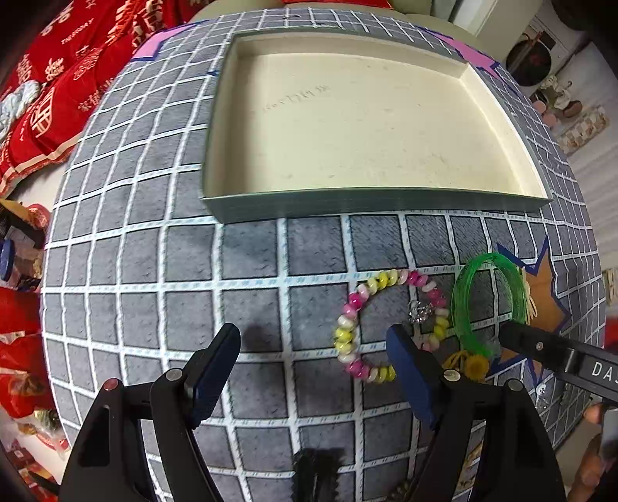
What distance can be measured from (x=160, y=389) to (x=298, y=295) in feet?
0.292

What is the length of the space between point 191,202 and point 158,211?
0.027m

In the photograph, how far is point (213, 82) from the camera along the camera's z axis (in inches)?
6.67

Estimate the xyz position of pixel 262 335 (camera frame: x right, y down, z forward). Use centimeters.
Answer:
(-2.8, 4.0, 12.8)

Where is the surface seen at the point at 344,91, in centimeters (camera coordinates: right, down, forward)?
(2.9, -15.2, 16.9)

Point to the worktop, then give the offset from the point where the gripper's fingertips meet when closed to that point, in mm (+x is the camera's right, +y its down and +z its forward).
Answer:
(127, 271), offset (-127, -30, -2)

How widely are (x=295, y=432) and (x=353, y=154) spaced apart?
18.7 cm

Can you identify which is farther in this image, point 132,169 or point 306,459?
point 132,169

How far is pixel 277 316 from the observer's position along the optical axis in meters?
0.131

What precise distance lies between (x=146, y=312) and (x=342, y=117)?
0.652 feet

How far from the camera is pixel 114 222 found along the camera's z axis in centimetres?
13.4

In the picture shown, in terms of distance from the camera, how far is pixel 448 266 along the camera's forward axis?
0.144m

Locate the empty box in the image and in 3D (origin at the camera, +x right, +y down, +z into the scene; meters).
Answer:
(363, 200), at (0.029, -0.036, 0.130)

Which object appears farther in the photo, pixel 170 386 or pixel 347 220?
pixel 347 220

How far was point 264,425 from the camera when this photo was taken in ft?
0.384

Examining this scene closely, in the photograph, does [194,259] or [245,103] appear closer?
[194,259]

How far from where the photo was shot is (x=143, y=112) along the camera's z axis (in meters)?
0.159

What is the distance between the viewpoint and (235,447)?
112 mm

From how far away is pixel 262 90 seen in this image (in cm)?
16.4
